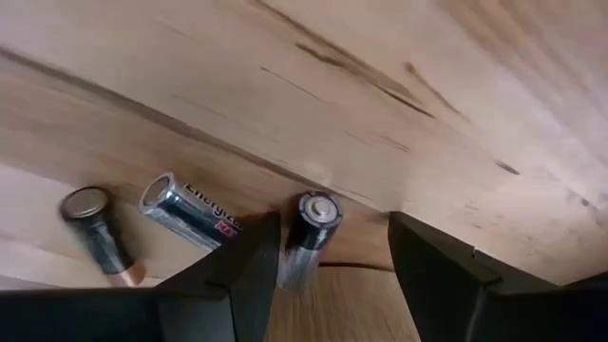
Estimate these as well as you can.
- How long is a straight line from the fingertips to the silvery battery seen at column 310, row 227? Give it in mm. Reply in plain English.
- About 16 mm.
